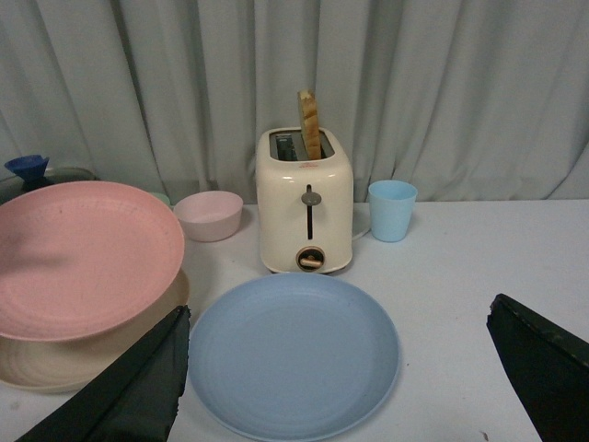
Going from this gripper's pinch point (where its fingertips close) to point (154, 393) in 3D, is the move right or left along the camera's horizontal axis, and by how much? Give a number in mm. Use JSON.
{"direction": "left", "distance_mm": 40}

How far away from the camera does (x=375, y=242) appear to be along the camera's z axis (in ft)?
1.971

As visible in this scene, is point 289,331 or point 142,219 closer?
point 289,331

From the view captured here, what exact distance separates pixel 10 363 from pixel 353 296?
0.394 meters

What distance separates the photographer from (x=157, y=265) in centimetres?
44.3

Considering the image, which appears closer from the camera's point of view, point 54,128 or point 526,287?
point 526,287

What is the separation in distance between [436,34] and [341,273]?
0.380 meters

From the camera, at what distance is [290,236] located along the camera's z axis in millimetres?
485

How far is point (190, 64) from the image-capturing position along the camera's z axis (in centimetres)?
57.7

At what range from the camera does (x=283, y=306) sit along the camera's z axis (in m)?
0.469

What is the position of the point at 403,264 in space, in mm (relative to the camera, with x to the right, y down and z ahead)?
(162, 59, 549)

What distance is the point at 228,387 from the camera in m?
0.369

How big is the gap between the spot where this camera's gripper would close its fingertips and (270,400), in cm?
29.9

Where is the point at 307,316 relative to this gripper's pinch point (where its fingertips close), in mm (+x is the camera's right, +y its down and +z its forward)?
(8, 90, 353)

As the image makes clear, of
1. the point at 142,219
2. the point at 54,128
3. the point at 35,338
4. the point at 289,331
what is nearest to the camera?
the point at 35,338

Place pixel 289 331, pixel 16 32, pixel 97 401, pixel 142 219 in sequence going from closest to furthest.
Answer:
pixel 97 401
pixel 289 331
pixel 142 219
pixel 16 32

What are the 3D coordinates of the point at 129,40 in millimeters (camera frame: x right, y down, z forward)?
(-259, -289, 566)

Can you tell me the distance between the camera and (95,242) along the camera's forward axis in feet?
1.476

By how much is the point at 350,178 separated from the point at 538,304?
297mm

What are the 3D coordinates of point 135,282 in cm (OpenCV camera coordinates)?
(-18.7, 6.7, 42.8)

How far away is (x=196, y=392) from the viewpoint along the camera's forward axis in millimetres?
344

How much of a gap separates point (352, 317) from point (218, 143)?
379 millimetres

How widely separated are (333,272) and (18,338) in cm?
37.3

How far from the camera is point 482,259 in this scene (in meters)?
0.558

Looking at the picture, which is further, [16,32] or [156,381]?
[16,32]

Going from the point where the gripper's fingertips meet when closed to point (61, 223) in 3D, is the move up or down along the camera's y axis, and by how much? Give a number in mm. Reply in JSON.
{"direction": "up", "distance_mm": 25}

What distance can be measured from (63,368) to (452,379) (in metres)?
0.417
